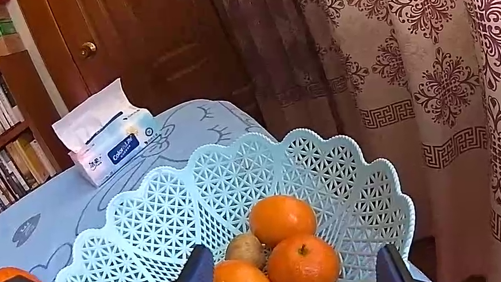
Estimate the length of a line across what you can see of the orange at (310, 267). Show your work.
Actual size ~ 3.9 cm
Opposite edges: (268, 262), (339, 272)
Size in the image = sqrt((339 - 268)**2 + (272 - 262)**2) = 72 px
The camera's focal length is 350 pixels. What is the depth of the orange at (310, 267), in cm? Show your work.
Depth = focal length * actual size / size in the image = 350 * 3.9 / 72 = 19.0 cm
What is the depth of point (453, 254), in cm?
72.5
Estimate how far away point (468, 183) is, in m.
0.639
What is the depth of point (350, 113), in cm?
111.7
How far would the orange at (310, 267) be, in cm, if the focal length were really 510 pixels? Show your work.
Depth = focal length * actual size / size in the image = 510 * 3.9 / 72 = 27.6 cm
